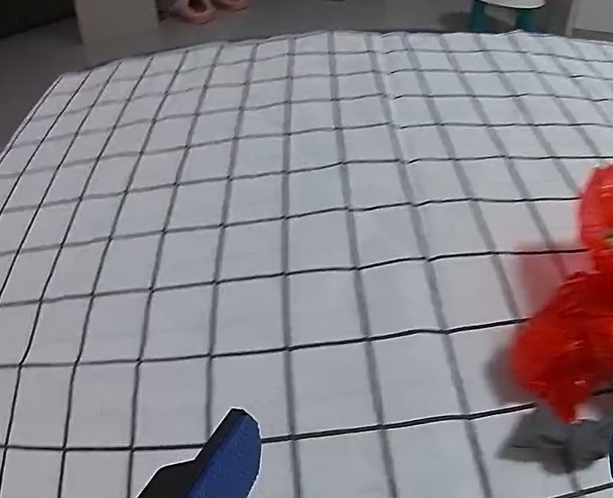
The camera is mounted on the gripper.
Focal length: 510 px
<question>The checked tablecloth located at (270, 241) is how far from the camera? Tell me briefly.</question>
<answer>29.6 centimeters, roughly.</answer>
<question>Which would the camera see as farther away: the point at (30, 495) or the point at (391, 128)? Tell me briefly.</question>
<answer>That's the point at (391, 128).</answer>
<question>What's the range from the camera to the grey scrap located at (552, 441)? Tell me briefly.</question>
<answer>Depth: 17.7 centimeters.</answer>
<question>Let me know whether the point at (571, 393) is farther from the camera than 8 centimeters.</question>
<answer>yes</answer>
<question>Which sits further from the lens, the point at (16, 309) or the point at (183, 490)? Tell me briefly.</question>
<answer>I think the point at (16, 309).</answer>
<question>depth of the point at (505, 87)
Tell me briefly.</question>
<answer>The depth is 41.0 centimeters.</answer>
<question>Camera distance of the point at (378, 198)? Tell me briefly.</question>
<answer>Depth: 31.2 centimeters.</answer>
